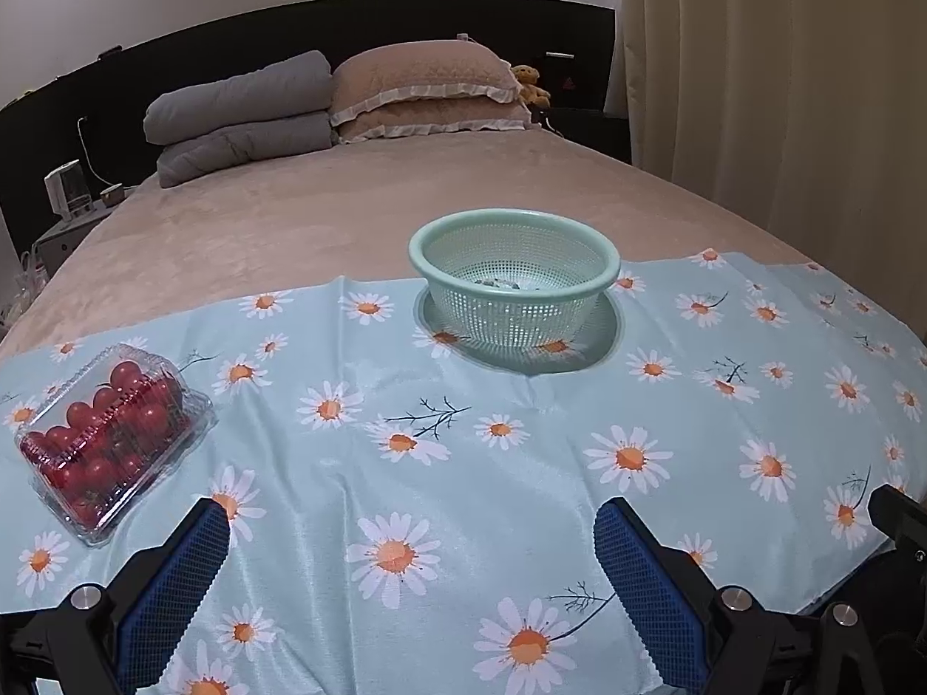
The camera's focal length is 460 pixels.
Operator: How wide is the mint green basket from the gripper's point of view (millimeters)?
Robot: The real width of the mint green basket is roughly 168 mm.
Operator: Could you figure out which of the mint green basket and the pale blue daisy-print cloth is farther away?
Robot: Of the mint green basket and the pale blue daisy-print cloth, the one sitting further away is the mint green basket.
